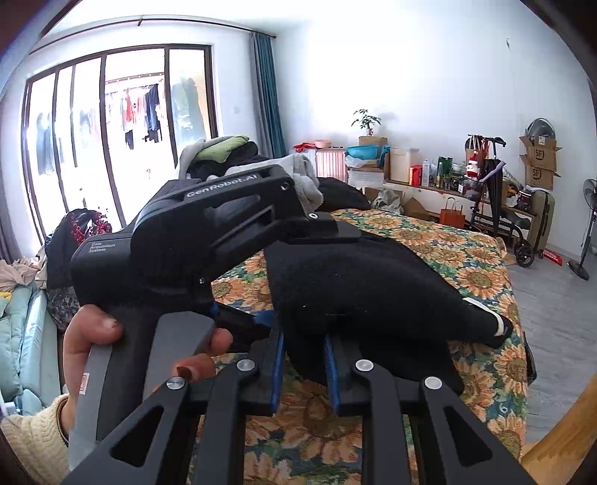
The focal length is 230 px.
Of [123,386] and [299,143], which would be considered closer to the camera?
[123,386]

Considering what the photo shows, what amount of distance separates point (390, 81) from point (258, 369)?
9.090 feet

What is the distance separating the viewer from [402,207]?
1874mm

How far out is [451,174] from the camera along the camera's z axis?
1722mm

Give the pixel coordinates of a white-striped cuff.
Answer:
(500, 323)

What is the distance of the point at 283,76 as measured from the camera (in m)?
2.40

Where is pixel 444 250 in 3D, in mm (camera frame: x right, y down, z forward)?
(233, -16, 319)

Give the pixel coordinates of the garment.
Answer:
(358, 295)

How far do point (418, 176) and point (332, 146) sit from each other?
114.8 cm

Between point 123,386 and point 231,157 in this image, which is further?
point 231,157

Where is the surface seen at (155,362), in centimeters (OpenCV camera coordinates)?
(-7.2, 5.0, 8.9)

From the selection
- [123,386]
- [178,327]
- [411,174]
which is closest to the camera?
[123,386]

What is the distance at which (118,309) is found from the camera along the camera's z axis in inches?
3.94

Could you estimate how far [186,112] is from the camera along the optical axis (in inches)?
80.85

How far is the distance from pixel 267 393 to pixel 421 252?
12.74 inches

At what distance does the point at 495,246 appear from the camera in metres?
0.32

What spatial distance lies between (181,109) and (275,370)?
2971 mm

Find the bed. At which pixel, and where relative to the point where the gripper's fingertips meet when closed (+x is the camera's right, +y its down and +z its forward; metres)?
(466, 268), offset (0.240, -0.025, 0.140)

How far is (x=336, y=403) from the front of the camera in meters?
0.07

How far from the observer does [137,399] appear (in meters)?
0.07
